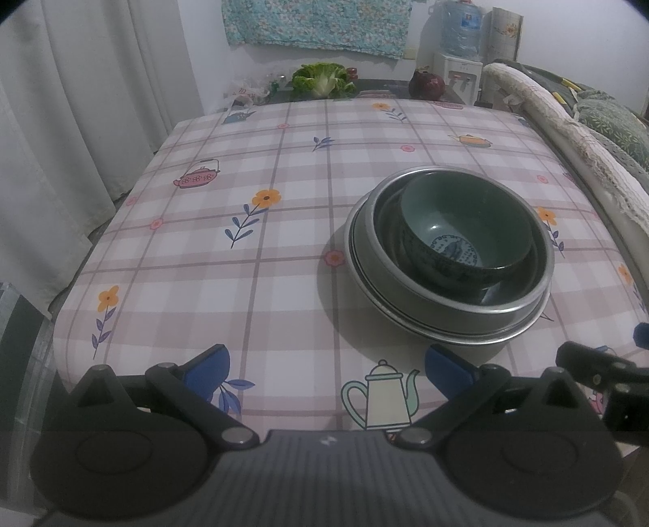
Can you estimate how far the steel bowl at (430, 300) is from the table at (284, 211)? Round it. 21 centimetres
How far is the table at (284, 211) from where the picture was taken? Round it. 34 centimetres
Which lies at the greater depth: the steel bowl at (430, 300) or the green bowl at (467, 231)? the green bowl
how far away is the steel plate at (406, 320) from the camera in this shot
Round it. 21 centimetres
What depth would a depth sensor at the camera report for the spot at (253, 101)? Round it. 168 centimetres
From this vantage point, how far off is the spot at (91, 234)? Round it. 110 centimetres
